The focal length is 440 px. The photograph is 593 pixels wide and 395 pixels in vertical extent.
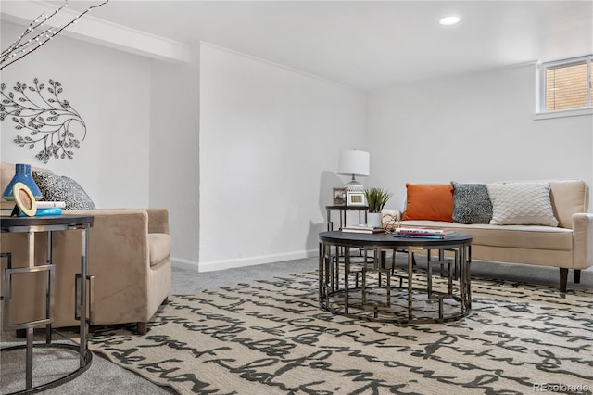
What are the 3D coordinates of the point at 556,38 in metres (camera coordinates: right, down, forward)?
(2.39, -1.46, 4.08)

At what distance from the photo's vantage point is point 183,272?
4098mm

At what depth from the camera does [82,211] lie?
82.7 inches

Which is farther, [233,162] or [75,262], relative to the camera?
[233,162]

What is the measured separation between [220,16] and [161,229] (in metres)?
1.84

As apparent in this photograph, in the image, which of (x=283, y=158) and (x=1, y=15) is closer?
(x=1, y=15)

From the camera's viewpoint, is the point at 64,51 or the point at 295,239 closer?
the point at 64,51

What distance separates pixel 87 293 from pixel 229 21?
2620mm

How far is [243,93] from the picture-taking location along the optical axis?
4527 millimetres

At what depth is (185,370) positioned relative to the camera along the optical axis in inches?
66.0

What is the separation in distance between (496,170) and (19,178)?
4.72 m

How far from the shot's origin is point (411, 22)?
369 cm

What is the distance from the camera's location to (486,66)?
4.92 metres

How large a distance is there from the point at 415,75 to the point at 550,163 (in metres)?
1.79

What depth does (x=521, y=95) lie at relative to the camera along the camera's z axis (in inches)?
192

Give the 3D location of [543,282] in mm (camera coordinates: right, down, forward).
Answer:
(2034, 698, 3650)

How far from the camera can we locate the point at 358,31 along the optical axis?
12.8 feet

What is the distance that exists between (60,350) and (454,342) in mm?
1747

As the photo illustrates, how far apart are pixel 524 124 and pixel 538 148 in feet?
1.01

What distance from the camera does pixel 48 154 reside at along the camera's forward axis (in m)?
3.92

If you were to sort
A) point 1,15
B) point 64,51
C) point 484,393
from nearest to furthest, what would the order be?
point 484,393
point 1,15
point 64,51

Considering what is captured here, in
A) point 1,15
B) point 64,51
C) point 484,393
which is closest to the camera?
point 484,393

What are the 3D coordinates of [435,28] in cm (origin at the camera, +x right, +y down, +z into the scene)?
(120, -145, 381)
